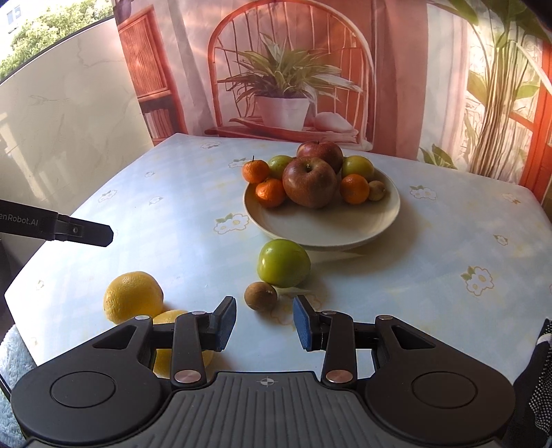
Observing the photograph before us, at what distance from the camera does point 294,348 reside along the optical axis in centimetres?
20.3

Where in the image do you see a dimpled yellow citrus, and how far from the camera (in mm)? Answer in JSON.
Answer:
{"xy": [133, 296], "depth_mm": 206}

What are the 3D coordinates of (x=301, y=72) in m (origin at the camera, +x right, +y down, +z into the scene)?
(0.081, -0.367, 0.473)

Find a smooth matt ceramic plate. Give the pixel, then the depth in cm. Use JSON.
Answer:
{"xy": [345, 227], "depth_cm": 29.0}

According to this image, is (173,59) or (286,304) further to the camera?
(173,59)

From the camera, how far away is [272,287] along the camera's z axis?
229 mm

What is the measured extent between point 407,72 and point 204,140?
19.05 inches

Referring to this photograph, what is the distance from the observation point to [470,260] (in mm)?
229

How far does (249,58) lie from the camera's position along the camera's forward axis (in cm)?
49.5

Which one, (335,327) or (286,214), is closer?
(335,327)

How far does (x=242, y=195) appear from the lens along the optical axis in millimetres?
374

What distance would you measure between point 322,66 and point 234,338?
0.530 meters

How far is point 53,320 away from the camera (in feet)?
0.804

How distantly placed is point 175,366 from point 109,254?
329 millimetres

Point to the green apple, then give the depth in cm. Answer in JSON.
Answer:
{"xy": [283, 263], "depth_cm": 22.3}

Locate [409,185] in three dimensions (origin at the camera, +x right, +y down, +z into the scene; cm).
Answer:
(22.3, -8.4, 34.4)

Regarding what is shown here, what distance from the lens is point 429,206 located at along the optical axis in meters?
0.304

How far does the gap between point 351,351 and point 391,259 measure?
0.706 feet

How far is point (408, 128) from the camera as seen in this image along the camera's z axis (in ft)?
1.536

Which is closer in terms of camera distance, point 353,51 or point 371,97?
point 353,51
